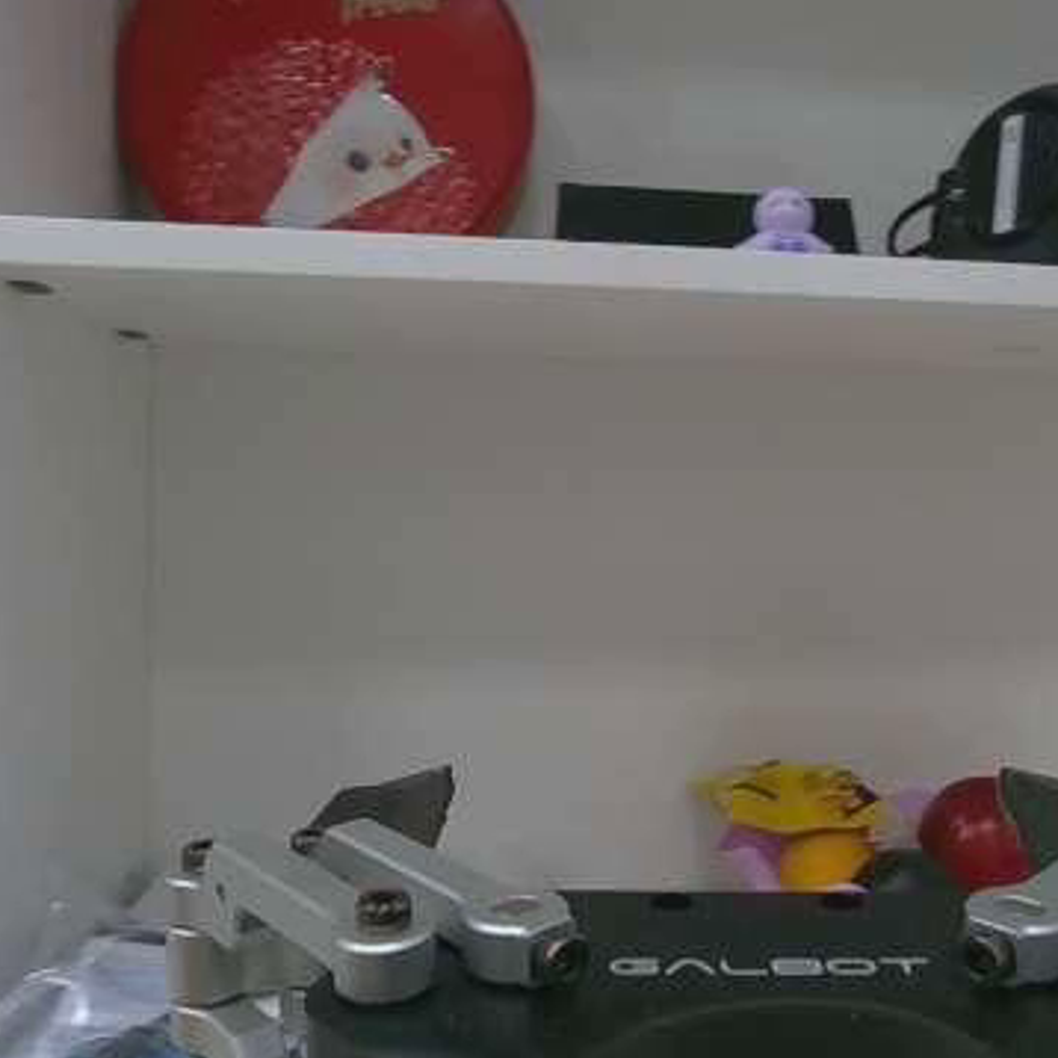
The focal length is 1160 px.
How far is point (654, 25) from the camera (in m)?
0.713
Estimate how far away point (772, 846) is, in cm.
63.2
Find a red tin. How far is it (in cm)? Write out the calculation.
Position in the image: (323, 66)
Opposite edges: (120, 50), (530, 71)
Apparent size = sqrt((530 - 120)^2 + (71 - 50)^2) = 411 px
True size: about 21.4 cm
Depth = focal length * true size / apparent size = 1160 * 21.4 / 411 = 60.4 cm
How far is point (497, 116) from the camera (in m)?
0.627
